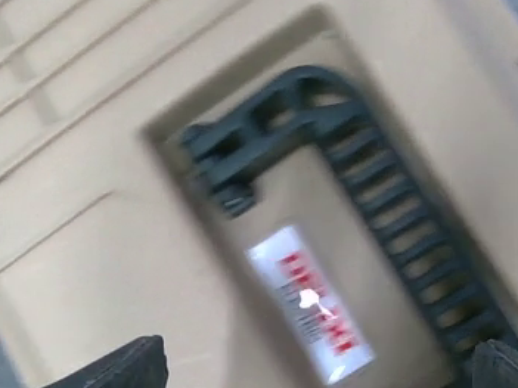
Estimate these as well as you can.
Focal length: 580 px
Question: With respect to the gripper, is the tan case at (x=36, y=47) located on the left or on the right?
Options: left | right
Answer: left

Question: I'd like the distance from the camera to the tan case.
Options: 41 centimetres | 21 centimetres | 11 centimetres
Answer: 21 centimetres

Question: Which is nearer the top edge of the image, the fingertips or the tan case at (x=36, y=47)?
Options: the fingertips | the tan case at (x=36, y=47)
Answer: the tan case at (x=36, y=47)

